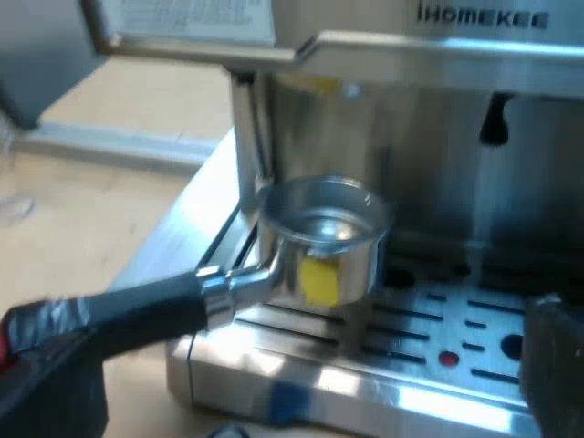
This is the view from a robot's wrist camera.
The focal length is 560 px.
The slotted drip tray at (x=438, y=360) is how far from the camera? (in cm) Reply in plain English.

The camera is separated from the slotted drip tray at (x=438, y=360) by 31 centimeters.

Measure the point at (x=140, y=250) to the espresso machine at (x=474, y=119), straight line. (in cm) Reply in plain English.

From the point at (x=140, y=250) to the espresso machine at (x=474, y=119) it is 24 centimeters.

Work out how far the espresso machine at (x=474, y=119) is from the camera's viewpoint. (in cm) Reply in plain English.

The distance between the lens and the espresso machine at (x=474, y=119) is 32 centimeters.

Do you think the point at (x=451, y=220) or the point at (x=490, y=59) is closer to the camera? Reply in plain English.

The nearer to the camera, of the point at (x=451, y=220) and the point at (x=490, y=59), is the point at (x=490, y=59).

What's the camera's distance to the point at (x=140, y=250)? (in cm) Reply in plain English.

As far as I can tell, the point at (x=140, y=250) is 40 centimeters from the camera.

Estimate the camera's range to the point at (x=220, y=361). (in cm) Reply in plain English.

The camera is separated from the point at (x=220, y=361) by 32 centimeters.

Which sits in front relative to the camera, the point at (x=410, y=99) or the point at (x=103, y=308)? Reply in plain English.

When the point at (x=410, y=99) and the point at (x=103, y=308) are compared by distance to the camera, the closer is the point at (x=103, y=308).

